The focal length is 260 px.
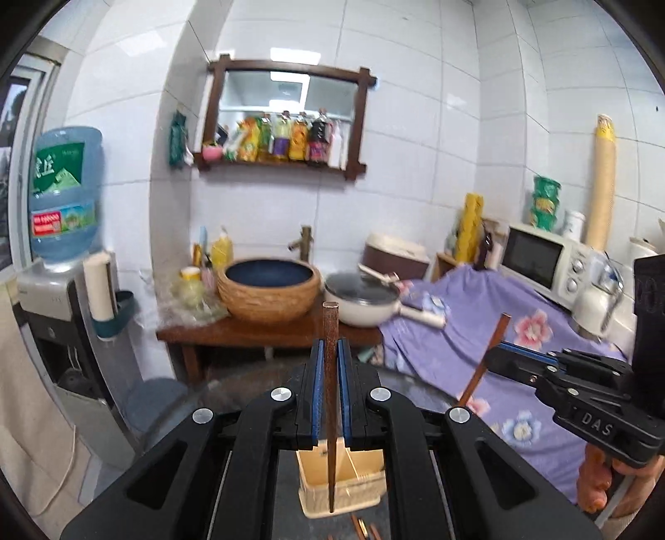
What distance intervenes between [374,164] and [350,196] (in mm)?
199

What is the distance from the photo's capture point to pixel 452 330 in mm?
835

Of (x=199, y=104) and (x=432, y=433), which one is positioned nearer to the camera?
(x=432, y=433)

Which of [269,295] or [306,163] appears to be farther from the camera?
[306,163]

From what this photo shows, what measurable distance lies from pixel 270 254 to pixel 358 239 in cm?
42.8

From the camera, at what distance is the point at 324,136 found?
0.925 metres

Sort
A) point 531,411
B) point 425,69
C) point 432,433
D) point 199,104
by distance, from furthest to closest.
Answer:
1. point 425,69
2. point 199,104
3. point 531,411
4. point 432,433

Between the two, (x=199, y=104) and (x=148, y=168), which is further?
(x=199, y=104)

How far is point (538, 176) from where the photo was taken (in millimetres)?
785

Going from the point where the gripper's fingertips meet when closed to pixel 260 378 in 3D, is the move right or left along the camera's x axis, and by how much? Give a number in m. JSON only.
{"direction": "left", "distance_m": 0.183}

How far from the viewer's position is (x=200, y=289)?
0.837m

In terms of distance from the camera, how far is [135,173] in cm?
56.5

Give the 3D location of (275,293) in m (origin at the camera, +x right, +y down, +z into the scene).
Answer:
(-0.173, 0.044, 0.770)

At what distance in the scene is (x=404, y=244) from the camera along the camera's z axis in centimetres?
107.0

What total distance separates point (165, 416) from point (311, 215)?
38.48 inches

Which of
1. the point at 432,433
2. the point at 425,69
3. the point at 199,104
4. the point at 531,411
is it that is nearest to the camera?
the point at 432,433

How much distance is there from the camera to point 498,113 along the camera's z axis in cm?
95.8

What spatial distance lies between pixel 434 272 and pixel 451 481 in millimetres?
1451

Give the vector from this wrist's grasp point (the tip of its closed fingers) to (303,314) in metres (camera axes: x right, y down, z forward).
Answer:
(-0.103, 0.090, 0.780)

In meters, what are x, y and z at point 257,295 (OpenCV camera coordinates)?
(-0.231, 0.050, 0.760)

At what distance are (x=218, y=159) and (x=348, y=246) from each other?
71.9 cm

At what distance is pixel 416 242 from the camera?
1305 millimetres

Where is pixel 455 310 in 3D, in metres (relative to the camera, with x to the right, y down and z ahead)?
(0.487, 0.121, 0.922)

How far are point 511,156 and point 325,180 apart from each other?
96.8 centimetres

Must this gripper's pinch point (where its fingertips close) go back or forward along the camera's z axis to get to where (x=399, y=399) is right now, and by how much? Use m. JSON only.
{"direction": "back", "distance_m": 0.055}

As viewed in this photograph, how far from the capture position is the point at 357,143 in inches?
40.54

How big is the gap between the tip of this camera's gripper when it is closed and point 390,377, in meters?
0.600
